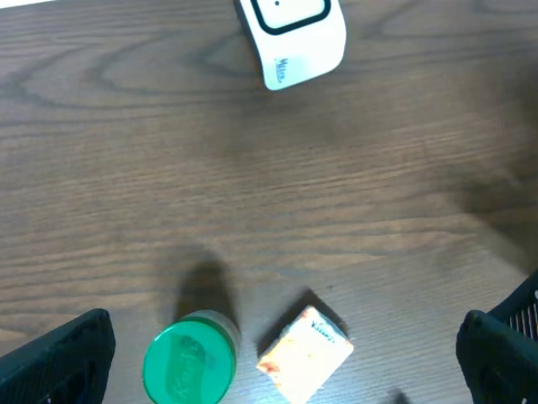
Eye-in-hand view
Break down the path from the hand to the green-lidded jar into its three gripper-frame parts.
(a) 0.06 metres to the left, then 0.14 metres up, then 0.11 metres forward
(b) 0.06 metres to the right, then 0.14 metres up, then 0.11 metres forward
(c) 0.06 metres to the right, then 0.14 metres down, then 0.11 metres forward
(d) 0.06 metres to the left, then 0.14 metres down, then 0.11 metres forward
d
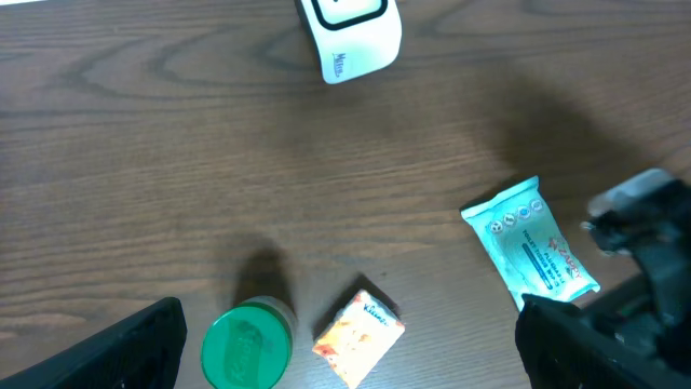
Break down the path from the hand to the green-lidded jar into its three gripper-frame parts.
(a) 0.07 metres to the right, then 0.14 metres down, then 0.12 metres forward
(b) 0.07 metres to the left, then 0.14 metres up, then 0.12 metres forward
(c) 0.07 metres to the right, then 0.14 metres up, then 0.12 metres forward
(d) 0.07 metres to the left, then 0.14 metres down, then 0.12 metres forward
d
